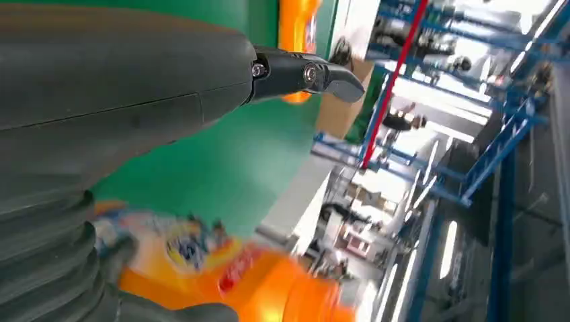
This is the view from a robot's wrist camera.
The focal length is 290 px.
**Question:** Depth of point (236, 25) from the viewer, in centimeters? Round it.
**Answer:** 42 cm

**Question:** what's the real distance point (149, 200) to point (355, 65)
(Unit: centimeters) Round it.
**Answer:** 83 cm

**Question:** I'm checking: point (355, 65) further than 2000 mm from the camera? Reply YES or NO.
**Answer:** NO

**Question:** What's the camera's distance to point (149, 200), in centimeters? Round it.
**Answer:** 42 cm

